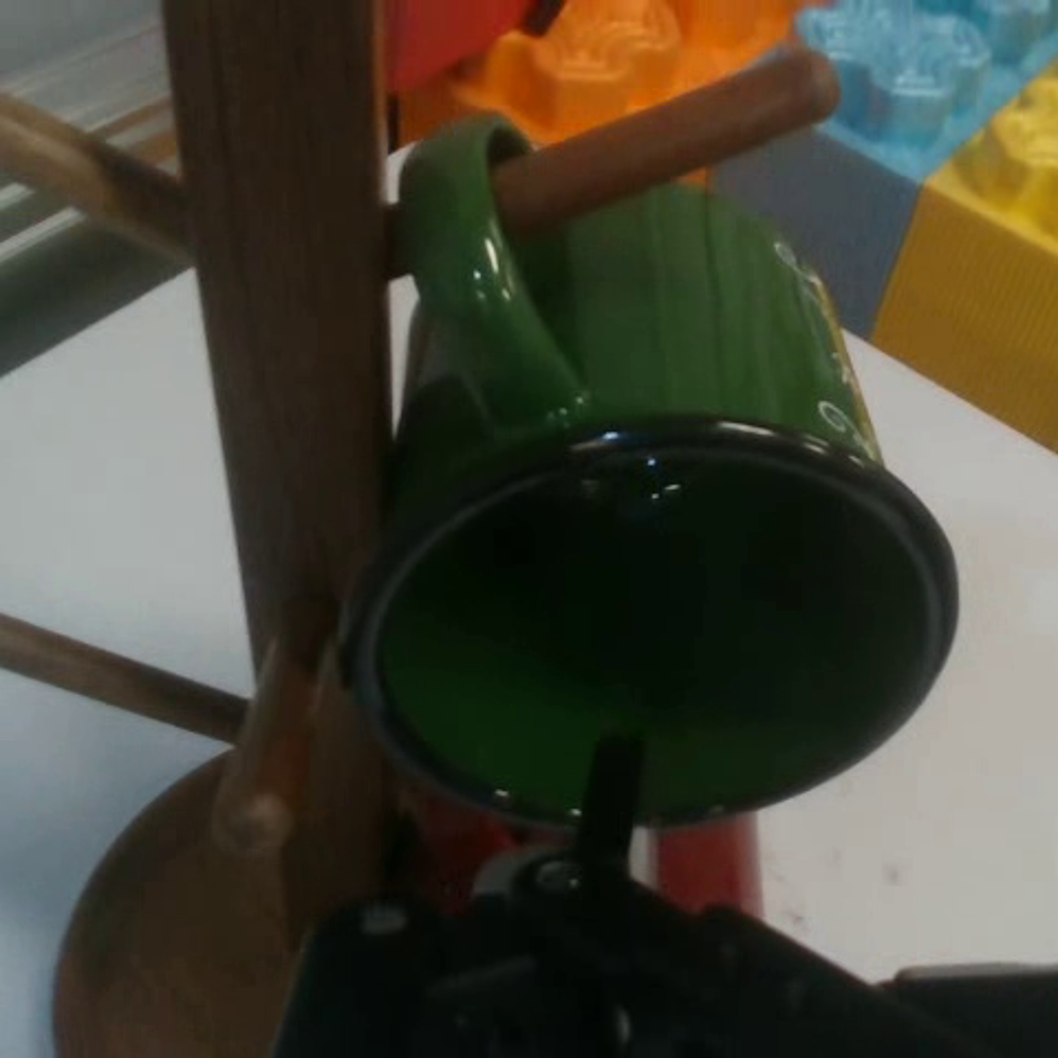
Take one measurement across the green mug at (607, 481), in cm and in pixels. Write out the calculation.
Actual size ≈ 8.2 cm
Opposite edges: (395, 455), (935, 523)
Apparent size = sqrt((935 - 395)^2 + (523 - 455)^2) = 544 px
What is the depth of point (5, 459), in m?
0.473
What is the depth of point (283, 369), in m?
0.184
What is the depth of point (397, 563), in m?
0.183
